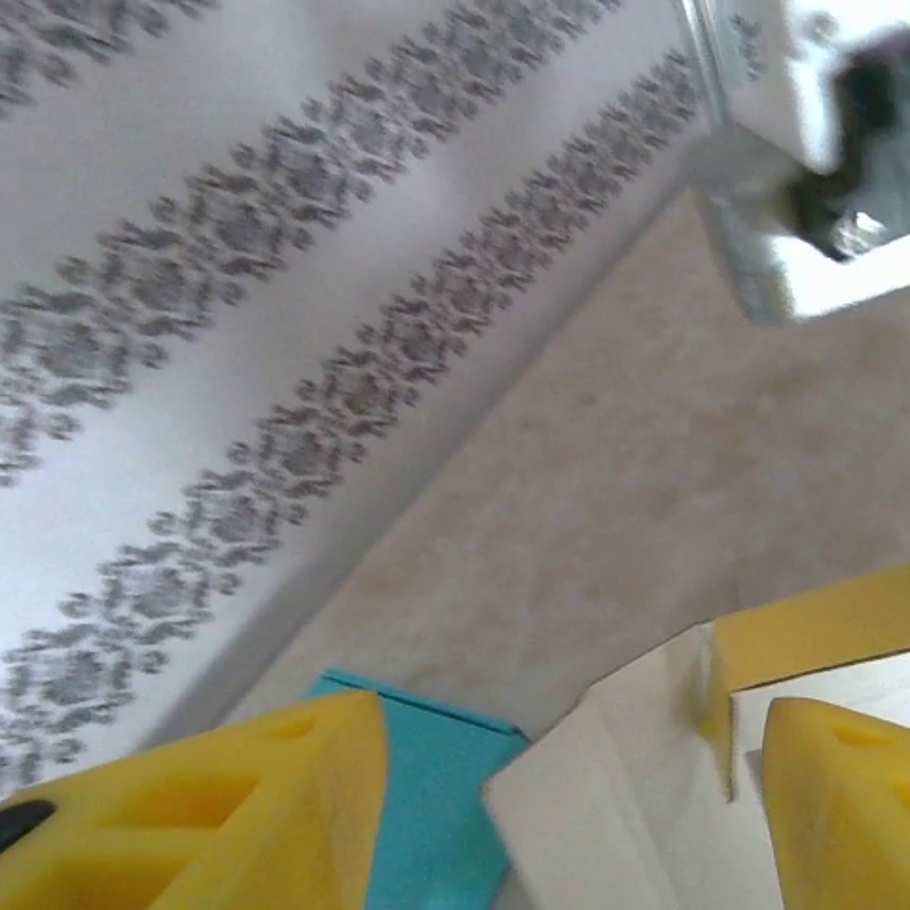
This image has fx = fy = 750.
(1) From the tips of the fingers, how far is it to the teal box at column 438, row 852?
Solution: 23.0 cm.
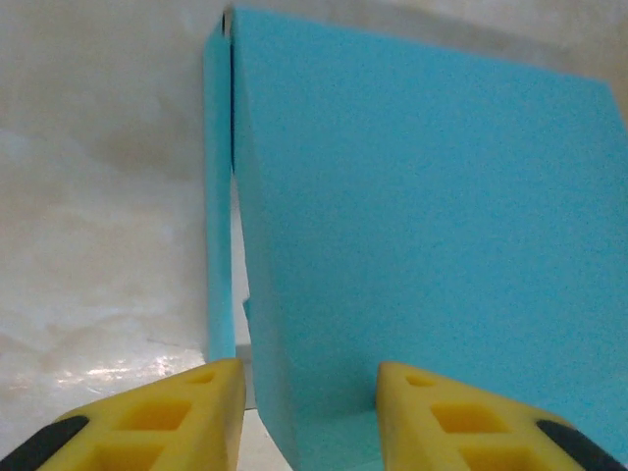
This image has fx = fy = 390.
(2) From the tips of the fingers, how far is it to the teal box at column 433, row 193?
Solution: 7.5 cm.
